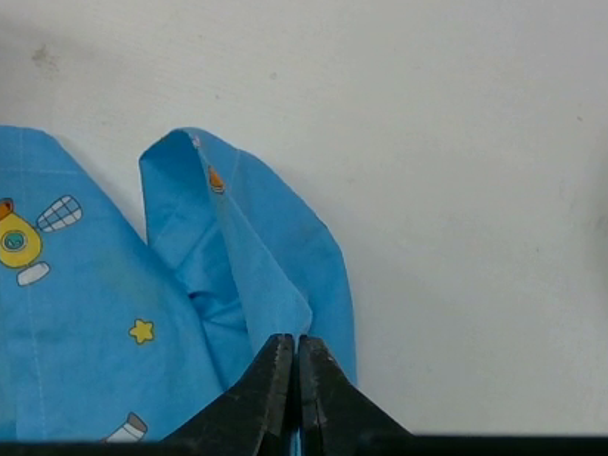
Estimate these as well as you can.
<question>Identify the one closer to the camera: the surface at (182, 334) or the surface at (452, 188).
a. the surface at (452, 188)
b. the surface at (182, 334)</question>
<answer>b.</answer>
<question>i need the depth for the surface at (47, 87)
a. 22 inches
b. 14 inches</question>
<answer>b.</answer>
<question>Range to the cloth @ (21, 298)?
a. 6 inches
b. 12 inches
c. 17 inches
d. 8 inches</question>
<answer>b.</answer>
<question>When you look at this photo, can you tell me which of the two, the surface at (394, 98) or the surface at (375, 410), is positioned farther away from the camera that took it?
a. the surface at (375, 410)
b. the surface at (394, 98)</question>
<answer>b.</answer>
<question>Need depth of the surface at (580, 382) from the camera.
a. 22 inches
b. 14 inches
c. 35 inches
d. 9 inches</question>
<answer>b.</answer>
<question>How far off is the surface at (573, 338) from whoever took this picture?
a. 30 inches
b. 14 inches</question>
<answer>b.</answer>
